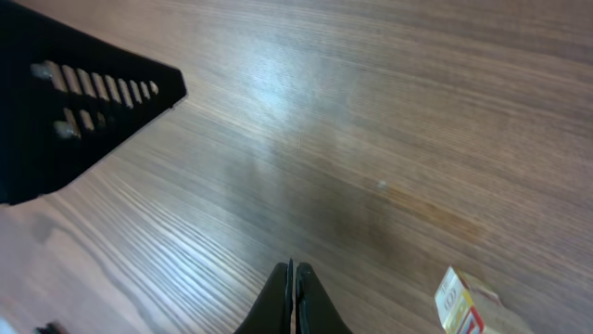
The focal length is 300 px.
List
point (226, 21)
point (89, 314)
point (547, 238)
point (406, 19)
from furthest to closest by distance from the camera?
point (89, 314) → point (226, 21) → point (406, 19) → point (547, 238)

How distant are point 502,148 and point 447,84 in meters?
0.068

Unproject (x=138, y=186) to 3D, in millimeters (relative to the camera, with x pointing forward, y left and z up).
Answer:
(371, 192, -25)

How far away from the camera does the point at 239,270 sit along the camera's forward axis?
0.313 meters

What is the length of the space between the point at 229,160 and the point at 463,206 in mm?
228

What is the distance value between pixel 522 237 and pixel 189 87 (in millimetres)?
356

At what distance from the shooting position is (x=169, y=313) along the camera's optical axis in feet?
1.119

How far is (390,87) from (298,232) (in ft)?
0.526

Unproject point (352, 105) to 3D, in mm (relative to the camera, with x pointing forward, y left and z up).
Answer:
(284, -55, 57)

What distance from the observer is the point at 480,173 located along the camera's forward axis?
9.54 inches

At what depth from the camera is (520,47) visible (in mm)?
239

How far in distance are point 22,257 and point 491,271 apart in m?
0.598

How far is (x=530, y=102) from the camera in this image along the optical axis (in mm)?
234

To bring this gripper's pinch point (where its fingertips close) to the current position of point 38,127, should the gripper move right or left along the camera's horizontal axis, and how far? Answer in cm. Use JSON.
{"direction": "left", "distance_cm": 8.8}

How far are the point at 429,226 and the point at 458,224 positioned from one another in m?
0.022

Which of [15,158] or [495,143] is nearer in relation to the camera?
[15,158]

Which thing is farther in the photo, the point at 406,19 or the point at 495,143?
the point at 406,19

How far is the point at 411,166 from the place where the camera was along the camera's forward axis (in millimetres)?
261

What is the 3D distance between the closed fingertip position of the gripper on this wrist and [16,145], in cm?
10.0

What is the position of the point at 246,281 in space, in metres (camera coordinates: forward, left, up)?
(0.309, 0.048, -0.119)

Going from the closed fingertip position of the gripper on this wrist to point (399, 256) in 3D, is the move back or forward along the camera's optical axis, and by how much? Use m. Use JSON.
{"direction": "forward", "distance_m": 0.165}

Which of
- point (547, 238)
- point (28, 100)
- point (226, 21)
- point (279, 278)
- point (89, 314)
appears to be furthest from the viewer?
point (89, 314)

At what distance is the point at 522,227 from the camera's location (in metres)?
0.230

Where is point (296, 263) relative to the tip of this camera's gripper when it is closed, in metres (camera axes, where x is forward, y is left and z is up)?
(0.197, -0.002, -0.060)

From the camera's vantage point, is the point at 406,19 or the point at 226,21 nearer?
the point at 406,19

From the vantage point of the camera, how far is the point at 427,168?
0.257 meters

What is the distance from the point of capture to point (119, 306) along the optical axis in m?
0.368
